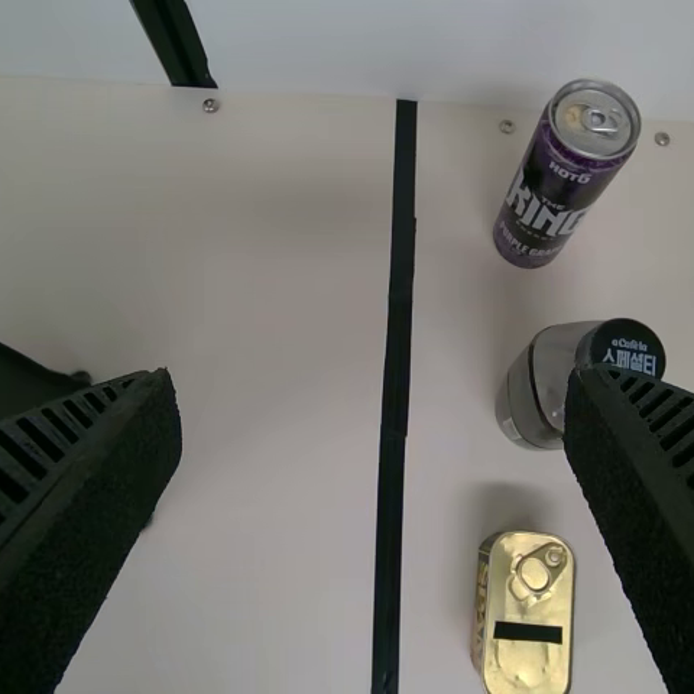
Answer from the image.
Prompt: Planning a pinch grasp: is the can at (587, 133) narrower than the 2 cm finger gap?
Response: No

